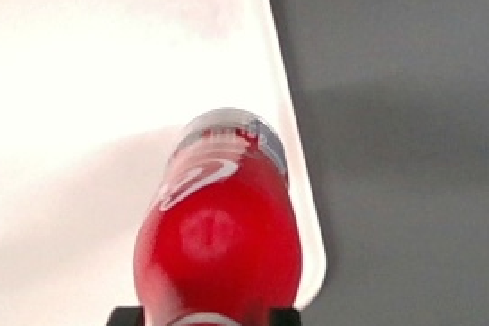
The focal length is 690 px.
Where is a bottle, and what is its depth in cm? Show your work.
Position in the image: (217, 242)
Edge pixels: (138, 296), (294, 296)
Size in pixels = 294 - 138 = 156 px
Physical size ≈ 4.1 cm
Depth = focal length · physical size / size in pixels = 690 · 4.1 / 156 = 18.1 cm
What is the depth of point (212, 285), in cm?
17.1
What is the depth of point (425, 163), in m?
0.407
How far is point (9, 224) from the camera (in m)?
0.421
